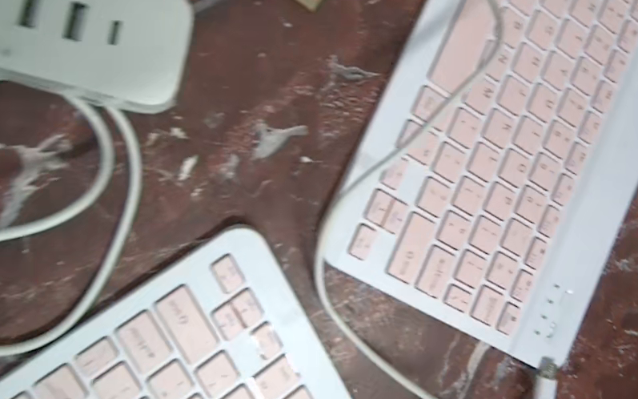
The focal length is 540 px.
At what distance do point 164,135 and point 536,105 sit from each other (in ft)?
0.59

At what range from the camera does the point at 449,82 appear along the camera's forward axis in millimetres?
249

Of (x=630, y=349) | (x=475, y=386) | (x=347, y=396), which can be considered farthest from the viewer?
(x=630, y=349)

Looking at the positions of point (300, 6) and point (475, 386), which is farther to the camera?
point (475, 386)

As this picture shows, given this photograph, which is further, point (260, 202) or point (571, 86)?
point (571, 86)

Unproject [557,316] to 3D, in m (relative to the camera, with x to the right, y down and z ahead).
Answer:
(0.123, 0.055, 0.285)

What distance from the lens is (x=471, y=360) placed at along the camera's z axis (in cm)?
28.0

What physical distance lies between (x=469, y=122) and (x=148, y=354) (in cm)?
17.1

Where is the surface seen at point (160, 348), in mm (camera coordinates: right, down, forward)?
(-64, 55, 225)

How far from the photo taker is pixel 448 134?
253 millimetres

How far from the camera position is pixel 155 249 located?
224mm

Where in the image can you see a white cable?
(497, 18)

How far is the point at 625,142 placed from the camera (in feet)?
0.93

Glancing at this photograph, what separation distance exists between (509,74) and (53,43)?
20.1 cm

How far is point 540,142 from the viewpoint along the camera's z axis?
26.8 centimetres

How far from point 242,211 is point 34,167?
8.3 cm

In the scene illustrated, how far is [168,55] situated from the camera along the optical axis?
18.8 centimetres

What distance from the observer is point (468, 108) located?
255mm
